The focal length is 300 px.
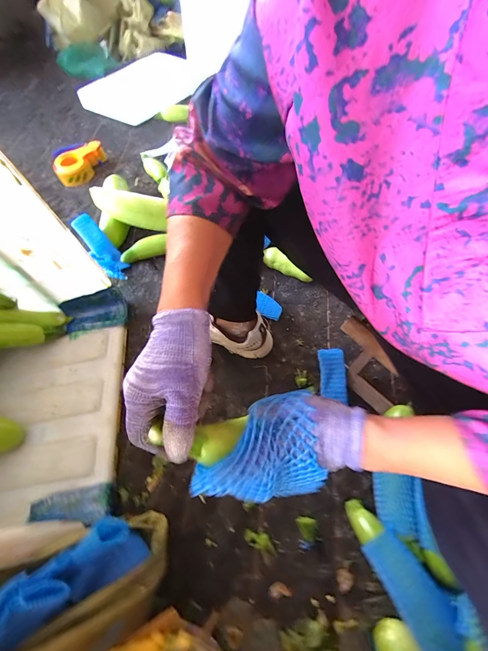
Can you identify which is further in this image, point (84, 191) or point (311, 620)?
point (84, 191)

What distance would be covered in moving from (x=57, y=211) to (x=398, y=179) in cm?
96.4

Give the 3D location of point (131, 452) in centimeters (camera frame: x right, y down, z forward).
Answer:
(-21.8, 24.4, 57.4)

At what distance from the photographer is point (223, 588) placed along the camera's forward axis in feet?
1.522

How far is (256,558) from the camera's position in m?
0.488

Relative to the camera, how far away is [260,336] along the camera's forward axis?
614 mm

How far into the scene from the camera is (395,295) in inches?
8.84

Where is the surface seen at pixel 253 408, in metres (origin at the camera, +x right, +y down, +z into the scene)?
(0.009, 0.083, 0.296)

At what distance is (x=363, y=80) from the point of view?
0.523 ft

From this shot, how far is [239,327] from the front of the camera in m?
0.602

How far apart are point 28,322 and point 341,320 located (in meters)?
0.683

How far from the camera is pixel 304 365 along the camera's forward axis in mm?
651

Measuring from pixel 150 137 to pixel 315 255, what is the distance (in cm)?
83.7

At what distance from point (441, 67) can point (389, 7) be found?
0.038 metres

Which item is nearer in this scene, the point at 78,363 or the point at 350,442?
the point at 350,442

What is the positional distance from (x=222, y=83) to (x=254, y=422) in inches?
11.81

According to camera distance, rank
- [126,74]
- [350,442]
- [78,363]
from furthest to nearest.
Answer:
[126,74]
[78,363]
[350,442]

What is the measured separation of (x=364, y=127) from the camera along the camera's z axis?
17.1 centimetres

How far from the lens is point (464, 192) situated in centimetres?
17.0

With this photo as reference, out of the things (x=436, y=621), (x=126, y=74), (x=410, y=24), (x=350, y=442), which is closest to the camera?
(x=410, y=24)

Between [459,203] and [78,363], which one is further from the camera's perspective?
[78,363]

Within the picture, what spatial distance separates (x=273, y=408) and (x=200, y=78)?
58.77 inches

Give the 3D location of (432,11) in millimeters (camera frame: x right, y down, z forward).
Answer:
(88, -147, 139)
